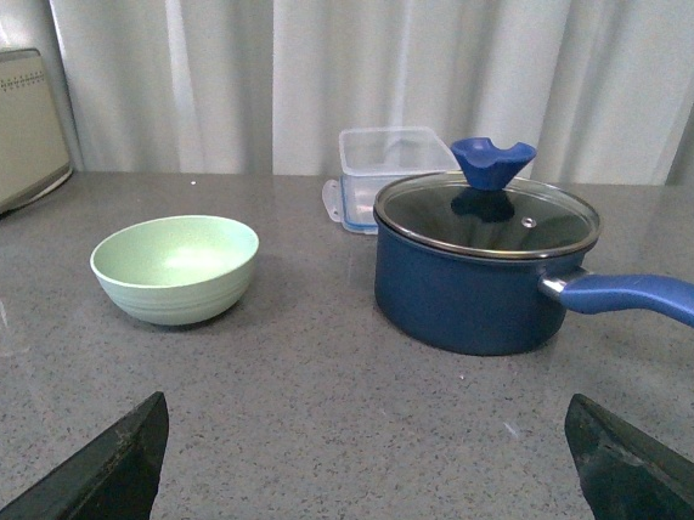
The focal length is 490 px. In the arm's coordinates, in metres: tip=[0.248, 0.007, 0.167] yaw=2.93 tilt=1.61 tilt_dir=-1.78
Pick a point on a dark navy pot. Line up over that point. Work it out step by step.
Dark navy pot: at (486, 260)
Going straight down, the gripper lands: below the picture
Gap right in the picture ≈ 0.095 m
Gap up in the picture ≈ 0.202 m
Picture right, in the arm's axes = (cos(yaw), sin(yaw)) = (cos(2.93), sin(2.93)) = (-0.978, 0.210)
Picture up, in the arm's axes = (-sin(yaw), cos(yaw)) = (-0.210, -0.978)
Move = gap right × picture right + gap up × picture up = 0.095 × (-0.978, 0.210) + 0.202 × (-0.210, -0.978) = (-0.135, -0.178) m
Goal = tip + move = (0.248, 0.007) + (-0.135, -0.178) = (0.113, -0.171) m
Length of the move = √((-0.135)² + (-0.178)²) = 0.223 m
Already lined up (within 0.02 m)? 0.223 ≥ 0.02, so no
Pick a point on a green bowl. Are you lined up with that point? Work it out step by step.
Green bowl: at (174, 269)
Going straight down, the gripper lands: below the picture
Gap right in the picture ≈ -0.146 m
Gap up in the picture ≈ 0.328 m
Picture right, in the arm's axes = (cos(yaw), sin(yaw)) = (cos(2.93), sin(2.93)) = (-0.978, 0.210)
Picture up, in the arm's axes = (-sin(yaw), cos(yaw)) = (-0.210, -0.978)
Move = gap right × picture right + gap up × picture up = -0.146 × (-0.978, 0.210) + 0.328 × (-0.210, -0.978) = (0.074, -0.351) m
Goal = tip + move = (0.248, 0.007) + (0.074, -0.351) = (0.322, -0.344) m
Length of the move = √(0.074² + (-0.351)²) = 0.359 m
Lined up (within 0.02 m)? 0.359 ≥ 0.02, so no
